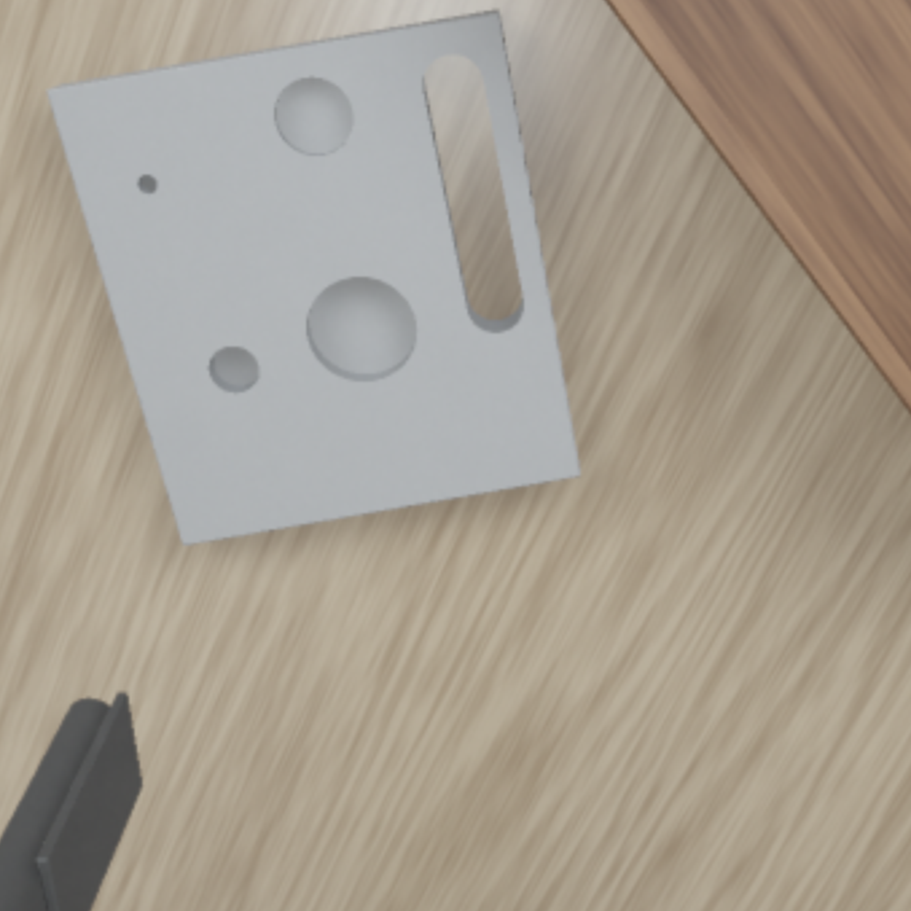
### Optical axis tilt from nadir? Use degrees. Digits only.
23

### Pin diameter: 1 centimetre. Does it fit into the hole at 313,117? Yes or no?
Yes.

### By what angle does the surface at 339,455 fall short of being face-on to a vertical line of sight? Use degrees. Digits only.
0

